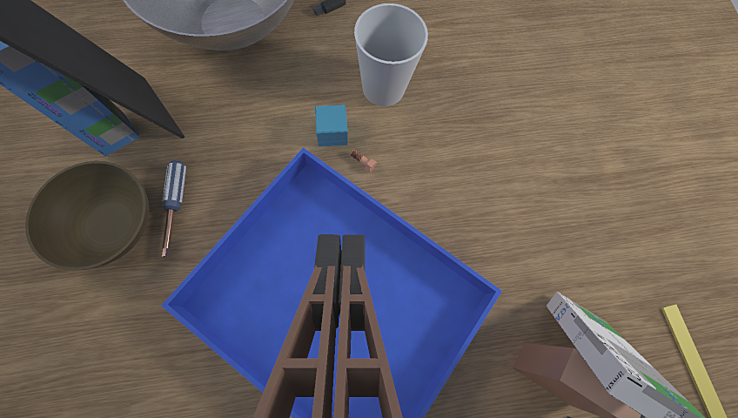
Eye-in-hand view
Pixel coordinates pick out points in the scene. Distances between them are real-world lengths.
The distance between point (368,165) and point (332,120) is 7.2cm.
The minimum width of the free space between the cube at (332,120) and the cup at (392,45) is 4.0cm.
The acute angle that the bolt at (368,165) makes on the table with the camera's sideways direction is 37 degrees.
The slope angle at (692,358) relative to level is 0 degrees.
